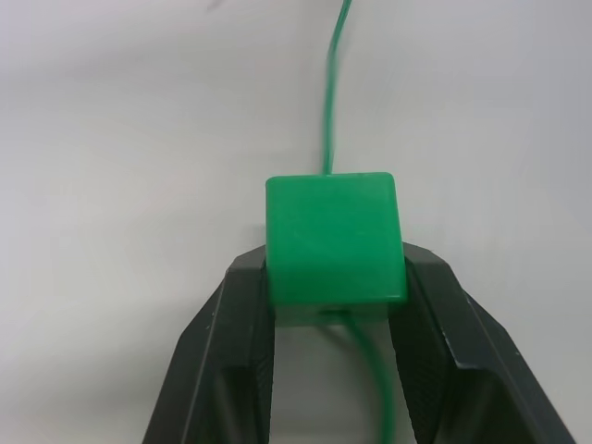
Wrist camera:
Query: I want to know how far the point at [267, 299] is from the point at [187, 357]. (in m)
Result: 0.018 meters
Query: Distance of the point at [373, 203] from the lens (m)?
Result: 0.077 meters
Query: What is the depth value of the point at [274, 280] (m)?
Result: 0.073 meters
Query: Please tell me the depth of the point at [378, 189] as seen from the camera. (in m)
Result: 0.079 meters
